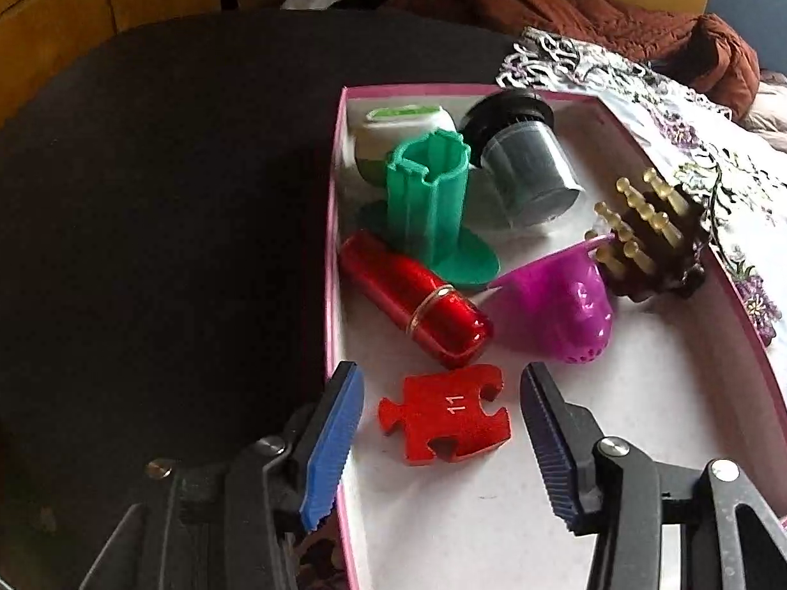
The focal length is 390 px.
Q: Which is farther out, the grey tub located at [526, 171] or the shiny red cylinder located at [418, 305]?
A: grey tub
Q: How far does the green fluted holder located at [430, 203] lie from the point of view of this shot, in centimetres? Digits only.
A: 14.9
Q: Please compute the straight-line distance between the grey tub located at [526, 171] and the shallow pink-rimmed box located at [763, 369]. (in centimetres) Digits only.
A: 15.5
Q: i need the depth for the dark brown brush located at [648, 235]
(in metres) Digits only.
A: 0.157
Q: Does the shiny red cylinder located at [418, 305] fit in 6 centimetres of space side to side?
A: Yes.
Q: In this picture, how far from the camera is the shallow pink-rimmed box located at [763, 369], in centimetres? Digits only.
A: 13.7
